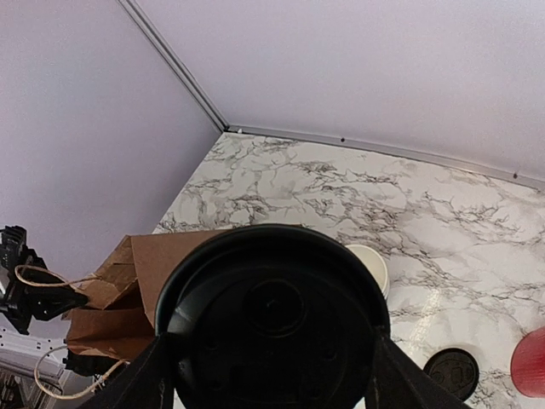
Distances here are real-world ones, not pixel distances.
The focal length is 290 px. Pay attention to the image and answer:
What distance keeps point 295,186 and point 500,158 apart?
1.479ft

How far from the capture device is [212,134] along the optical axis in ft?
3.155

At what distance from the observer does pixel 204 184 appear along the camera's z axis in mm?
821

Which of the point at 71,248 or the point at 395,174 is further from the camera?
the point at 71,248

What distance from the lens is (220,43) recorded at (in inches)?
24.37

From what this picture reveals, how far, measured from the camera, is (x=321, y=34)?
1.513 feet

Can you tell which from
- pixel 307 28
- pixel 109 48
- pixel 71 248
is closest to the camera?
pixel 307 28

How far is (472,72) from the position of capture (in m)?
0.347

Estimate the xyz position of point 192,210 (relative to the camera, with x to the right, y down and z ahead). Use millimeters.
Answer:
(-199, 22, 782)

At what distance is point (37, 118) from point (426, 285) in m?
0.886

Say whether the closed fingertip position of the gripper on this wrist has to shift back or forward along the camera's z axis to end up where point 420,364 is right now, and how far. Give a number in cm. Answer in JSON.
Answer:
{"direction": "forward", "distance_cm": 26.1}

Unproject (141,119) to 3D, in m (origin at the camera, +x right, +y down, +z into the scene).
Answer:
(-0.349, -0.232, 0.760)

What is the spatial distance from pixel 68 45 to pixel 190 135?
0.469 m

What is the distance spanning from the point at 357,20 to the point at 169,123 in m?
0.616

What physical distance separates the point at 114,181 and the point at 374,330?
0.806 meters

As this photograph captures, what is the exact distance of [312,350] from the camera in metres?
0.089

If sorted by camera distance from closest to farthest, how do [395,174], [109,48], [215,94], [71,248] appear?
[395,174] < [109,48] < [71,248] < [215,94]

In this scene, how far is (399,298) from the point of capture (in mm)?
428

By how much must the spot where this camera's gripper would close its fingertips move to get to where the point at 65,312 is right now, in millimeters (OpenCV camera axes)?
(-259, 90, 206)

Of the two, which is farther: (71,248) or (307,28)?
(71,248)

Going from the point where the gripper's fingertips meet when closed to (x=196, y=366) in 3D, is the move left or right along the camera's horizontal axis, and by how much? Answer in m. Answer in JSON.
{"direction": "left", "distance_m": 0.025}

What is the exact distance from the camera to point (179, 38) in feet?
2.199

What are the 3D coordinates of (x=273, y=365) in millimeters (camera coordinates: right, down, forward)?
(3, 56, 90)

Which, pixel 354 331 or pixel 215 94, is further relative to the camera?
pixel 215 94

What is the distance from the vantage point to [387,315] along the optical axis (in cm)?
9.5

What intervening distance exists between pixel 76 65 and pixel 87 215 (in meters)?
0.399

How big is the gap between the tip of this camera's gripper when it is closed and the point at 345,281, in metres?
0.036
